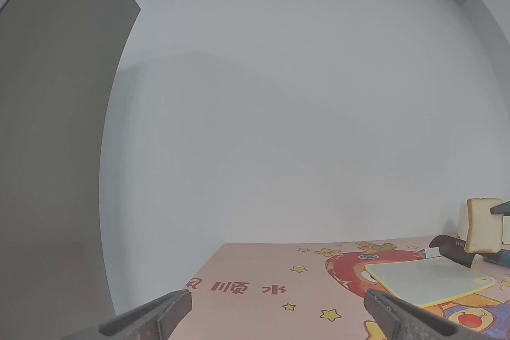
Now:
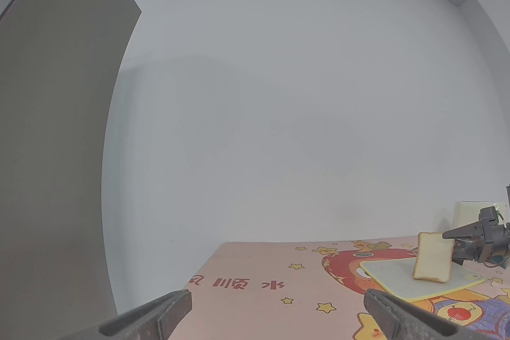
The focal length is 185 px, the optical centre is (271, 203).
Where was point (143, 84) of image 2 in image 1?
[143, 82]
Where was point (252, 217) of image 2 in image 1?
[253, 217]
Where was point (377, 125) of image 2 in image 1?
[382, 123]
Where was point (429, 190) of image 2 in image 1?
[434, 190]
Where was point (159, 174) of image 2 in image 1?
[158, 173]
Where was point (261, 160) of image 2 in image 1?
[263, 158]
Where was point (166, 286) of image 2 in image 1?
[166, 287]
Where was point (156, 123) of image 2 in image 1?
[156, 121]
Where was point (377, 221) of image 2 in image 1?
[381, 222]
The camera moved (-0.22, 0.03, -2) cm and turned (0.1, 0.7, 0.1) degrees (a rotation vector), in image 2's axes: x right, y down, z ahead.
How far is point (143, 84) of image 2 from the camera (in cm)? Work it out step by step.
Match in image 1: (143, 82)
Lens distortion: too large to triangulate
Depth by eye: about 63.0 cm
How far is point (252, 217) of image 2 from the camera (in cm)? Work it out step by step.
Match in image 1: (253, 217)
Lens distortion: small
With the camera's turn undone = (253, 217) rotated by (-0.1, -0.7, -0.1) degrees = (251, 217)
Parallax in x = 251 - 252 = -1 px, too small to triangulate
Depth by eye: about 66.6 cm
